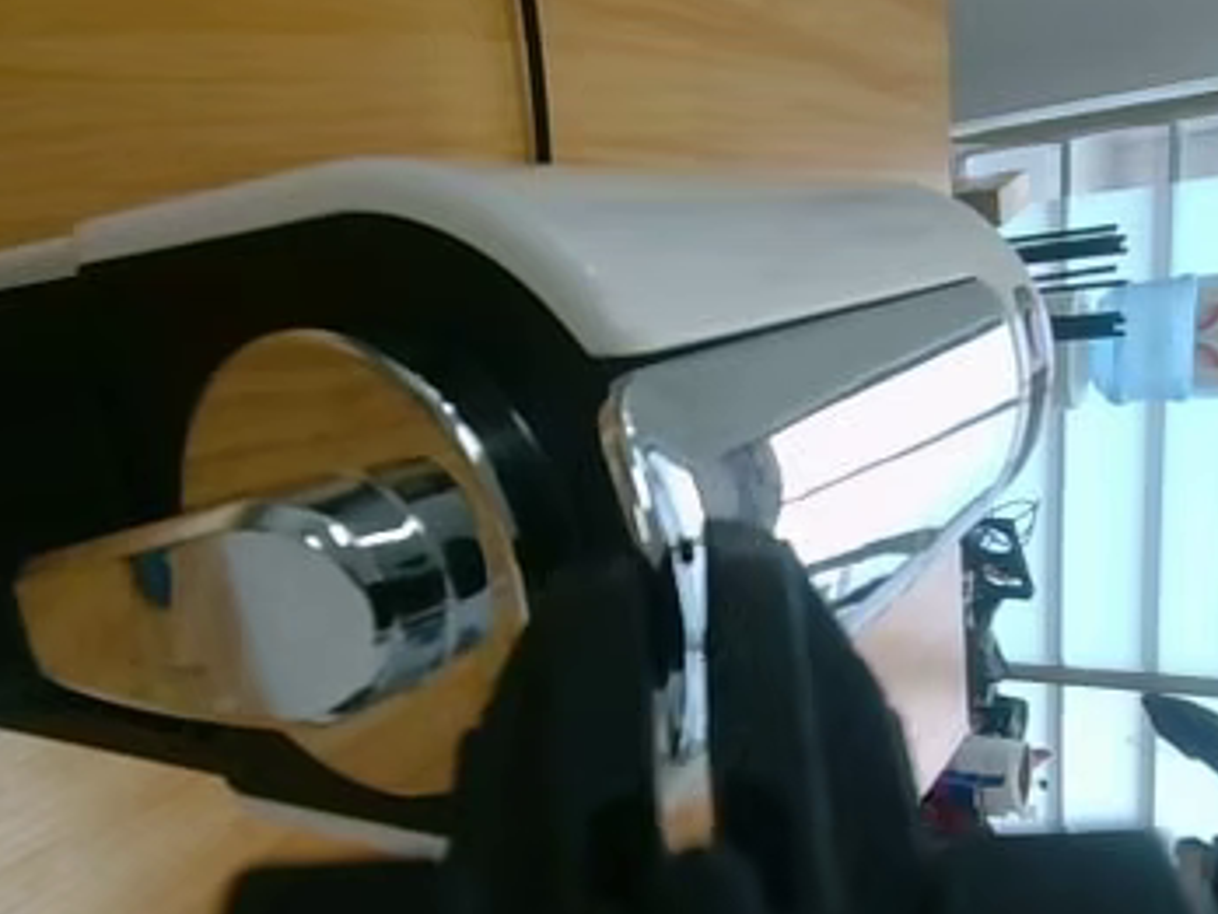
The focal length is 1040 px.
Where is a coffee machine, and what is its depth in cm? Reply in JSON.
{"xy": [169, 548], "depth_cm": 12.4}
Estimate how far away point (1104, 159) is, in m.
2.305
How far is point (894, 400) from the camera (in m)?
0.173
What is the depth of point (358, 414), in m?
0.130
